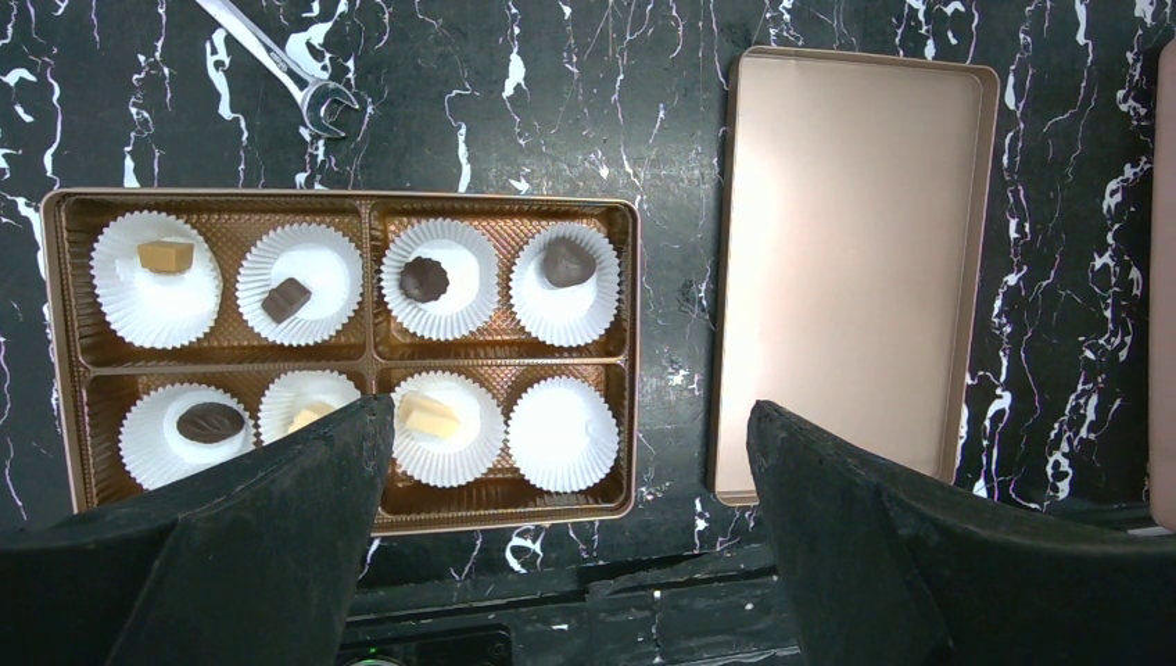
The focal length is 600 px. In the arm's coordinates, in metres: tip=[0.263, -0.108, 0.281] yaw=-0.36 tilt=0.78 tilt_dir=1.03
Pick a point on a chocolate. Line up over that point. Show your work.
Chocolate: pixel (569, 264)
Where the gripper would land: (506, 323)
Error right in the image ≈ 0.040 m
Error up in the image ≈ 0.039 m
Image right, in the arm's axes = (cos(yaw), sin(yaw)) = (cos(-0.36), sin(-0.36)) = (0.936, -0.352)
Image up, in the arm's axes = (-sin(yaw), cos(yaw)) = (0.352, 0.936)
Move = error right * image right + error up * image up = 0.040 * (0.936, -0.352) + 0.039 * (0.352, 0.936) = (0.051, 0.022) m
New position = tip + move = (0.263, -0.108) + (0.051, 0.022) = (0.314, -0.086) m
Distance to move = sqrt(0.051^2 + 0.022^2) = 0.056 m
Lined up before moving (within 0.02 m)? 0.056 >= 0.02, so no
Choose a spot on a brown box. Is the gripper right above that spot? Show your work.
Brown box: pixel (111, 371)
Where the gripper would land: (506, 323)
Error right in the image ≈ -0.222 m
Error up in the image ≈ -0.021 m
Image right, in the arm's axes = (cos(yaw), sin(yaw)) = (cos(-0.36), sin(-0.36)) = (0.936, -0.352)
Image up, in the arm's axes = (-sin(yaw), cos(yaw)) = (0.352, 0.936)
Move = error right * image right + error up * image up = -0.222 * (0.936, -0.352) + (-0.021) * (0.352, 0.936) = (-0.215, 0.058) m
New position = tip + move = (0.263, -0.108) + (-0.215, 0.058) = (0.048, -0.050) m
Distance to move = sqrt((-0.215)^2 + 0.058^2) = 0.223 m
Lined up (within 0.02 m)? 0.223 >= 0.02, so no
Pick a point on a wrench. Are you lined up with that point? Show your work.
Wrench: pixel (316, 90)
Where the gripper would land: (506, 323)
Error right in the image ≈ -0.114 m
Error up in the image ≈ 0.145 m
Image right, in the arm's axes = (cos(yaw), sin(yaw)) = (cos(-0.36), sin(-0.36)) = (0.936, -0.352)
Image up, in the arm's axes = (-sin(yaw), cos(yaw)) = (0.352, 0.936)
Move = error right * image right + error up * image up = -0.114 * (0.936, -0.352) + 0.145 * (0.352, 0.936) = (-0.056, 0.176) m
New position = tip + move = (0.263, -0.108) + (-0.056, 0.176) = (0.207, 0.068) m
Distance to move = sqrt((-0.056)^2 + 0.176^2) = 0.185 m
Lined up (within 0.02 m)? 0.185 >= 0.02, so no
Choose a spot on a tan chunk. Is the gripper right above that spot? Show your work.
Tan chunk: pixel (165, 255)
Where the gripper would land: (506, 323)
Error right in the image ≈ -0.199 m
Error up in the image ≈ 0.044 m
Image right, in the arm's axes = (cos(yaw), sin(yaw)) = (cos(-0.36), sin(-0.36)) = (0.936, -0.352)
Image up, in the arm's axes = (-sin(yaw), cos(yaw)) = (0.352, 0.936)
Move = error right * image right + error up * image up = -0.199 * (0.936, -0.352) + 0.044 * (0.352, 0.936) = (-0.171, 0.111) m
New position = tip + move = (0.263, -0.108) + (-0.171, 0.111) = (0.092, 0.003) m
Distance to move = sqrt((-0.171)^2 + 0.111^2) = 0.204 m
Lined up (within 0.02 m)? 0.204 >= 0.02, so no
